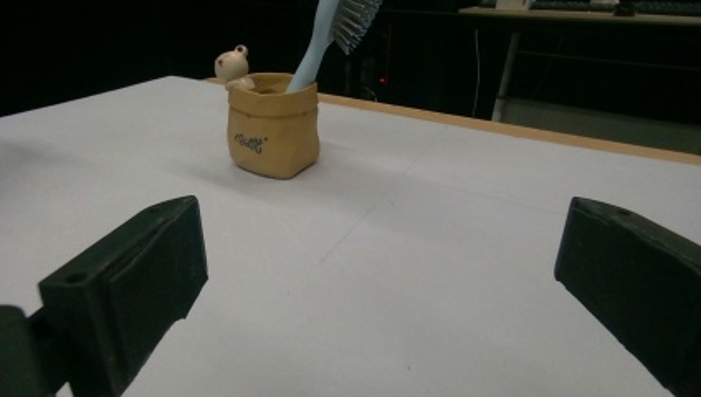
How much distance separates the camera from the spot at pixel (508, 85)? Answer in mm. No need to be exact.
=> 1583 mm
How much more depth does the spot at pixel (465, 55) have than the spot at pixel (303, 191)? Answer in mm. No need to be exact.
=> 1295 mm
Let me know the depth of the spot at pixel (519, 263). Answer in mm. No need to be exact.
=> 223 mm
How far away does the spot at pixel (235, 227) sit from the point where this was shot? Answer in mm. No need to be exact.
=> 257 mm
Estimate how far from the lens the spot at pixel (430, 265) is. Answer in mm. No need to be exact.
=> 222 mm
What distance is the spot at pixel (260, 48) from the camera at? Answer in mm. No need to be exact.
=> 1452 mm
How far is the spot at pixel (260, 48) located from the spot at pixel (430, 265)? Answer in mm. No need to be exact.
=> 1450 mm
